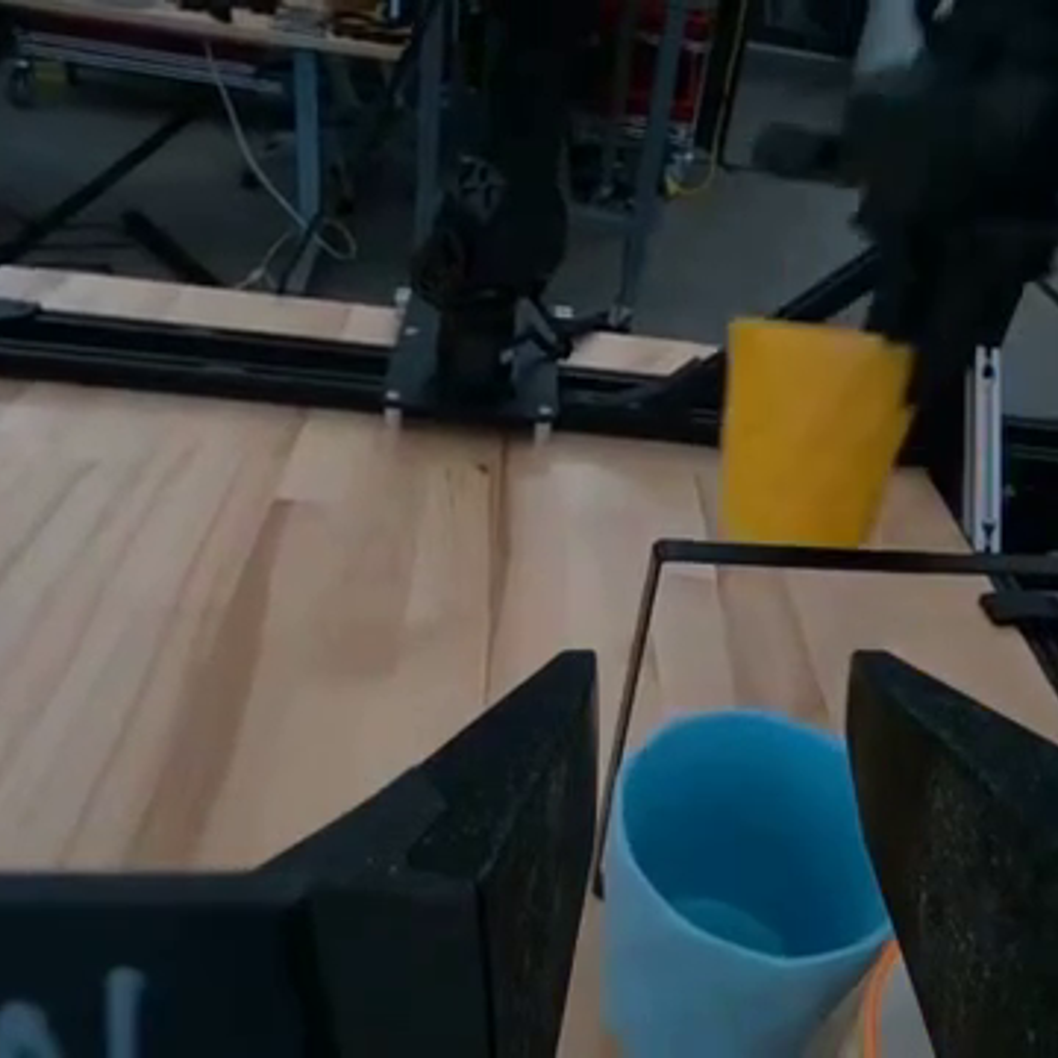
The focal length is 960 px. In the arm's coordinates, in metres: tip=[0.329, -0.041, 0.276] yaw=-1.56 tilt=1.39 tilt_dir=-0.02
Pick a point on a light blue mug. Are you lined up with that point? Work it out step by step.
Light blue mug: at (747, 915)
Where the gripper would land if lowered vertically: below the picture
Error right in the picture ~ 0.063 m
Error up in the picture ~ 0.152 m
Picture right, in the arm's axes = (cos(yaw), sin(yaw)) = (cos(-1.56), sin(-1.56)) = (0.011, -1.000)
Picture up, in the arm's axes = (-sin(yaw), cos(yaw)) = (1.000, 0.011)
Move = error right * picture right + error up * picture up = 0.063 * (0.011, -1.000) + 0.152 * (1.000, 0.011) = (0.153, -0.061) m
Target = tip + move = (0.329, -0.041) + (0.153, -0.061) = (0.482, -0.102) m
Length of the move = sqrt(0.153**2 + (-0.061)**2) = 0.165 m
Lined up (within 0.02 m)? 0.165 >= 0.02, so no
